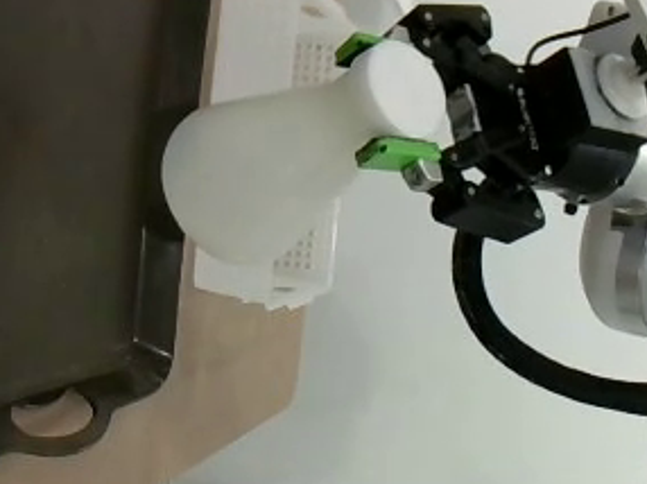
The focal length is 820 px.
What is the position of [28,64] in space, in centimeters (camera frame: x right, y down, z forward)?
(-17.1, -10.5, 44.9)

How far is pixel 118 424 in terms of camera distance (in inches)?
23.47

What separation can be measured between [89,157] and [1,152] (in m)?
0.096

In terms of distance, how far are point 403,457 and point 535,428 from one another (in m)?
0.278

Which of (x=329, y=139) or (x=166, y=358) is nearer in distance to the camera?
(x=329, y=139)

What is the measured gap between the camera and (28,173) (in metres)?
0.463

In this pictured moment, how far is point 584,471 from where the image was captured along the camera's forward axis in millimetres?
1578

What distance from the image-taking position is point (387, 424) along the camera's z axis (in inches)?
64.67

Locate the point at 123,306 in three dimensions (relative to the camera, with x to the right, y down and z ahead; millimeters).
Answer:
(-148, 46, 590)

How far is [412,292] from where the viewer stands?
5.285ft

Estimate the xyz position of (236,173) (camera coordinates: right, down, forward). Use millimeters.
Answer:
(-48, -38, 450)

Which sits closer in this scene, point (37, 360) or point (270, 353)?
point (37, 360)

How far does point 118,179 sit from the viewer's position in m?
0.569

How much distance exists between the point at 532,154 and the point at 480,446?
1.297m

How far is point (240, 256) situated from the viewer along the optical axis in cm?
48.4

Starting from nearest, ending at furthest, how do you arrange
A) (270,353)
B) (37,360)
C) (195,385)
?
(37,360) → (195,385) → (270,353)

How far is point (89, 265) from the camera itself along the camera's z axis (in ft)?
1.768

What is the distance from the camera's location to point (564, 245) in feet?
5.013

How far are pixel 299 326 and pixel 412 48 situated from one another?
68.6 centimetres

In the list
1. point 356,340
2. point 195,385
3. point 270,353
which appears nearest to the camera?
point 195,385

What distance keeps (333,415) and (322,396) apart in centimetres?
4.4

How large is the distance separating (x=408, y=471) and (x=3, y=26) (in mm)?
1402
